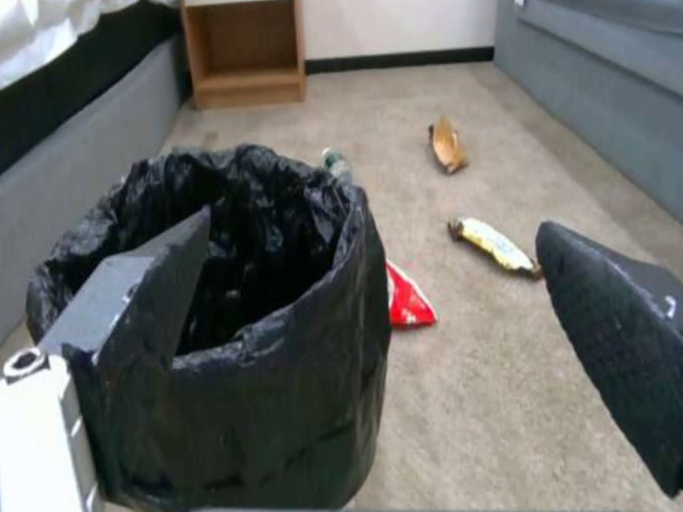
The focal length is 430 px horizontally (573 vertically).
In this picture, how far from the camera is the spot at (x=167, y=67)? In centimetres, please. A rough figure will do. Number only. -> 141
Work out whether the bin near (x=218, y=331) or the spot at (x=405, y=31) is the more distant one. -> spot at (x=405, y=31)
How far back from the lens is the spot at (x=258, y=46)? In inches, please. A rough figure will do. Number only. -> 68
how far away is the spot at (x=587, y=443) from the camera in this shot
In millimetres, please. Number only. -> 524
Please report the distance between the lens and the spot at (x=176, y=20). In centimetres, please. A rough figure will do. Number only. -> 160
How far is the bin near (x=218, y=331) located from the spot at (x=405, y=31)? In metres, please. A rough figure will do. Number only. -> 1.58
